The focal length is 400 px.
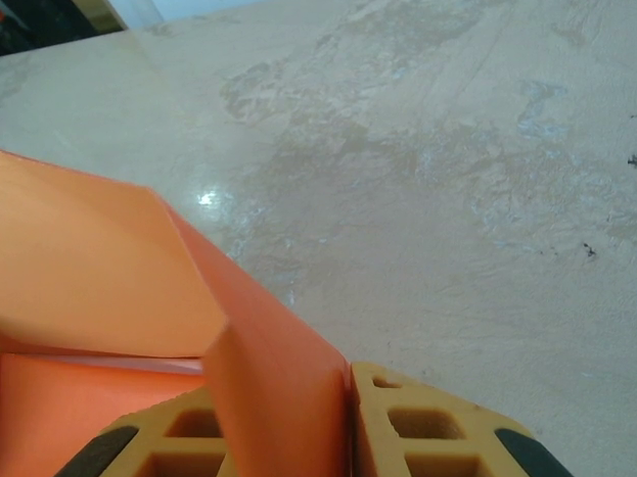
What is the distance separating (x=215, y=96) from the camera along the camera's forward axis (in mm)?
405

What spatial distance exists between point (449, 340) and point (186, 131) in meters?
0.306

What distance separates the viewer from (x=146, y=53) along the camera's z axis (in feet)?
1.594

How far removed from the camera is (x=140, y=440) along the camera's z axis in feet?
0.200

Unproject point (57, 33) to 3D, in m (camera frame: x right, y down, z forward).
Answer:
(-1.535, -1.210, 2.337)

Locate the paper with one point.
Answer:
(275, 374)

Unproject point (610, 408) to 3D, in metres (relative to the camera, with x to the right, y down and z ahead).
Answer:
(0.143, 0.083, 0.196)

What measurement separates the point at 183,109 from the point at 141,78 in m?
0.101

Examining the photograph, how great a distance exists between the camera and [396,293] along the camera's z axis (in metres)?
0.254

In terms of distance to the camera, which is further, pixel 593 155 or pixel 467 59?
pixel 467 59

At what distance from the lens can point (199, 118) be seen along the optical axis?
394mm

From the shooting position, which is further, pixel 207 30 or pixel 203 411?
pixel 207 30

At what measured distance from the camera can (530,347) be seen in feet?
0.716

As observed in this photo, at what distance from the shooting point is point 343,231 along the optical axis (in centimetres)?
28.7

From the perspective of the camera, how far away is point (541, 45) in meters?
0.319

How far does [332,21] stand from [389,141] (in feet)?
0.587

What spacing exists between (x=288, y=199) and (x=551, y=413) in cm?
21.5

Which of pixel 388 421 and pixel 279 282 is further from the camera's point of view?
pixel 279 282
